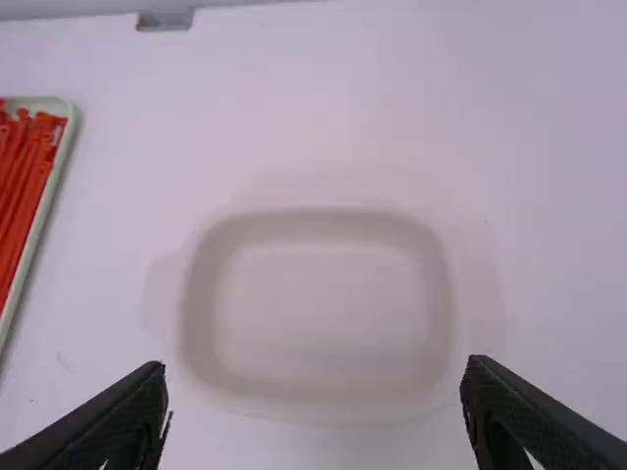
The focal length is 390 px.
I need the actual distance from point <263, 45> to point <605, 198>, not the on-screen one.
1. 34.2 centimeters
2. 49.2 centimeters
1

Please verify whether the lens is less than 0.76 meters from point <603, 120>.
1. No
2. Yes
2

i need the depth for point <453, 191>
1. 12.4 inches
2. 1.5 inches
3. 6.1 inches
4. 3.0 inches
1

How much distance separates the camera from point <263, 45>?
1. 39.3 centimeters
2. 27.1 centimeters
1

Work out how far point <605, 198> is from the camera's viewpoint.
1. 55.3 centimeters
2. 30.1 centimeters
2

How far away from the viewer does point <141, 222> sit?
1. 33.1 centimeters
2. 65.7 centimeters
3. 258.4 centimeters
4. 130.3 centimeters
1

